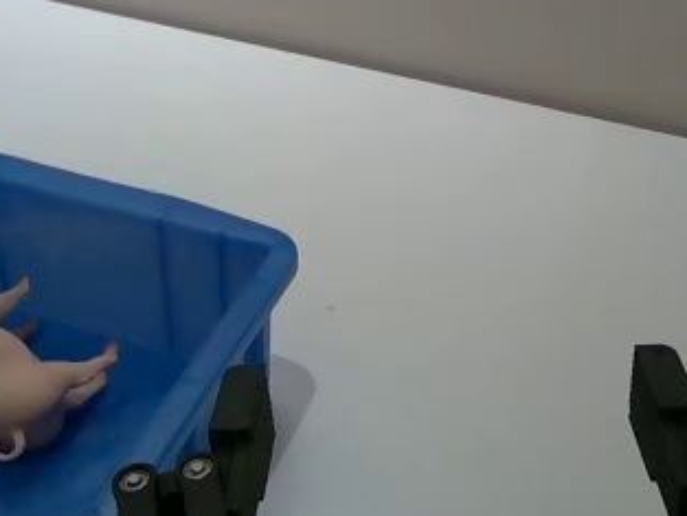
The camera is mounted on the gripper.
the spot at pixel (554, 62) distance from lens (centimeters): 51.8
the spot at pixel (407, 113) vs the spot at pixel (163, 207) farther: spot at pixel (407, 113)
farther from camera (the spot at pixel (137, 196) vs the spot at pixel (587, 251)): spot at pixel (587, 251)
